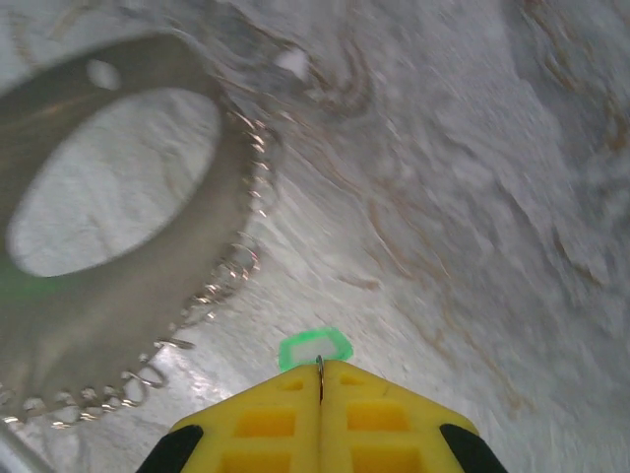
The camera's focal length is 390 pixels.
The camera's distance to the spot at pixel x=32, y=101 comes out to 10.7 inches.
The range offset of the spot at pixel x=596, y=268 beyond the spot at pixel x=263, y=403 is 5.4 inches.
Measured point to point, the spot at pixel x=499, y=444 and the spot at pixel x=364, y=177 are 6.4 inches apart.
From the viewpoint of this photo, the spot at pixel x=364, y=177 is 9.2 inches away.
Checking the spot at pixel x=499, y=444 against the spot at pixel x=73, y=96, the one with less depth is the spot at pixel x=499, y=444.
From the lens, the spot at pixel x=545, y=414 is about 7.9 inches away.
From the spot at pixel x=73, y=96 to the spot at pixel x=263, y=403 it is 11.3 inches.
